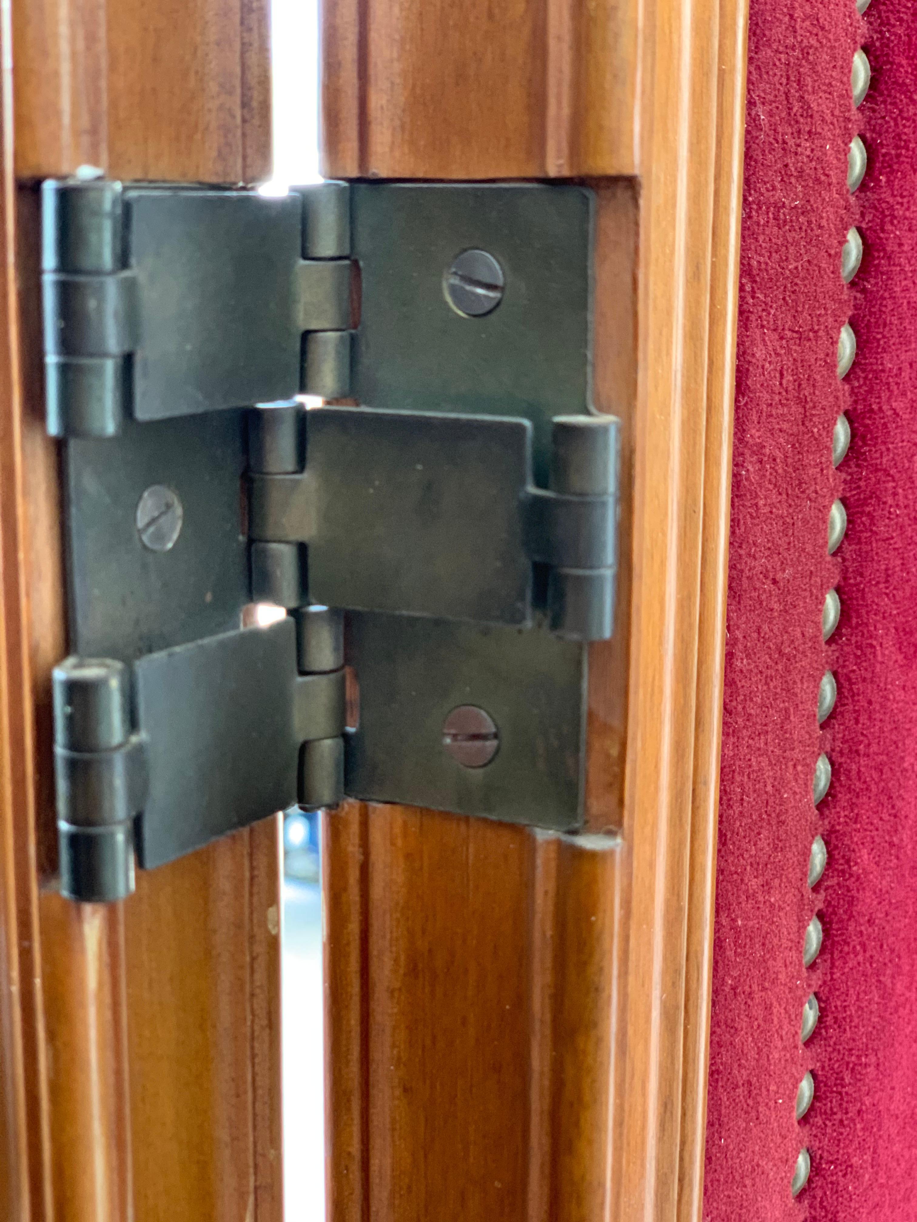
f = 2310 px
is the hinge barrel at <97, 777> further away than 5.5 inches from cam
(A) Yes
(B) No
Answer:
A
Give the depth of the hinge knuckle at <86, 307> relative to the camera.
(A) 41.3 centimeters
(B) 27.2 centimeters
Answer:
B
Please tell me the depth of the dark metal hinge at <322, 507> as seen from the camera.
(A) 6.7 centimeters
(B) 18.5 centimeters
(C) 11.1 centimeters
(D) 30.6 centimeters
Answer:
D
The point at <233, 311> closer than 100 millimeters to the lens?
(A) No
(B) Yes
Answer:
A
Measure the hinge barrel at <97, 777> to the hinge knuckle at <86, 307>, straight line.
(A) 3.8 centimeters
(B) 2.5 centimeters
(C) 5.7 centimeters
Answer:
C
